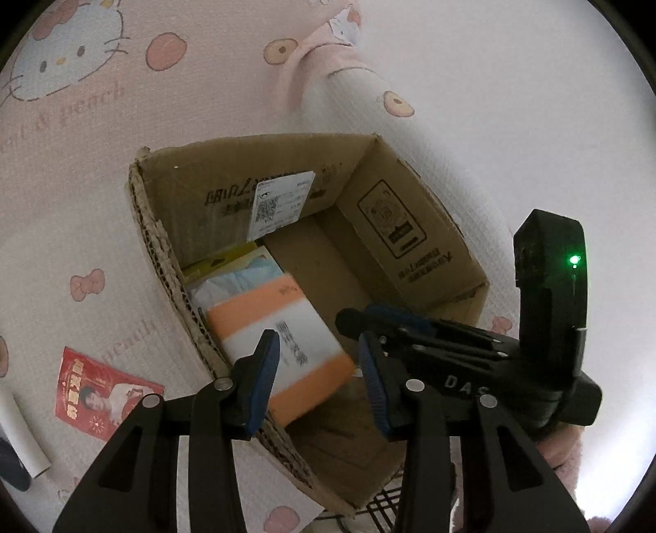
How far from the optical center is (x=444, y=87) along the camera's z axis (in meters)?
0.311

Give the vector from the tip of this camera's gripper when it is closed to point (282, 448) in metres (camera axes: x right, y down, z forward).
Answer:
(-0.019, 0.045, -0.038)

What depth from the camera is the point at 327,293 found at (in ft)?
1.270

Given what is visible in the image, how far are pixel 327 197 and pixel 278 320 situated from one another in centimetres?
20.7

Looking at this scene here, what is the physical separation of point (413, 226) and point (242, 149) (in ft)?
0.762

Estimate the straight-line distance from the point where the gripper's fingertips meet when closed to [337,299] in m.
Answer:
0.261

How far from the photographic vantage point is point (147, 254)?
10.3 cm

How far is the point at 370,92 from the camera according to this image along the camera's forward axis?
1.016 feet

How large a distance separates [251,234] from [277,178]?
76mm

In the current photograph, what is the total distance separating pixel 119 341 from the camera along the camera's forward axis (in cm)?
20.8

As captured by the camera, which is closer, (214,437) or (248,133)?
(214,437)

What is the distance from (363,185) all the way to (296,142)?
0.152 m

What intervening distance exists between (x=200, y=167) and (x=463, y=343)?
213mm

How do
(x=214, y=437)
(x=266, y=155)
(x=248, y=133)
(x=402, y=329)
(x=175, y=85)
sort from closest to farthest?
(x=214, y=437) → (x=402, y=329) → (x=266, y=155) → (x=175, y=85) → (x=248, y=133)

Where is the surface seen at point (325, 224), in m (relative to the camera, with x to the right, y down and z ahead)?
(0.003, -0.080, 0.418)

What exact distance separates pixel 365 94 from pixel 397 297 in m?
0.327

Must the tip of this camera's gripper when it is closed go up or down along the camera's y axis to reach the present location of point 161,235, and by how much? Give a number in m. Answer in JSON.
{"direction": "up", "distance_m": 0.054}

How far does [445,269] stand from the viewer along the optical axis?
308 millimetres

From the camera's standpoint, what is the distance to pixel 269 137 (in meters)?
0.186

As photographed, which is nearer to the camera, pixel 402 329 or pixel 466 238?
pixel 402 329

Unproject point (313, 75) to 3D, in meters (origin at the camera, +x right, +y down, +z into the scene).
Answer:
(-0.018, -0.328, 0.326)

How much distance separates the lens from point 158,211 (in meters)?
0.156

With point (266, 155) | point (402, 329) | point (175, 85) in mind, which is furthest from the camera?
point (175, 85)

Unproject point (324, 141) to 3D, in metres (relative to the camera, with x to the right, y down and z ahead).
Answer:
(0.001, -0.134, 0.234)

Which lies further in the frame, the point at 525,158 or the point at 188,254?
the point at 525,158

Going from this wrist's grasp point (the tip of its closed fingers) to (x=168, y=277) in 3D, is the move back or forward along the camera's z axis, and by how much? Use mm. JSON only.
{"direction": "back", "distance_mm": 29}

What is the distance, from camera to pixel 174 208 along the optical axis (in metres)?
0.169
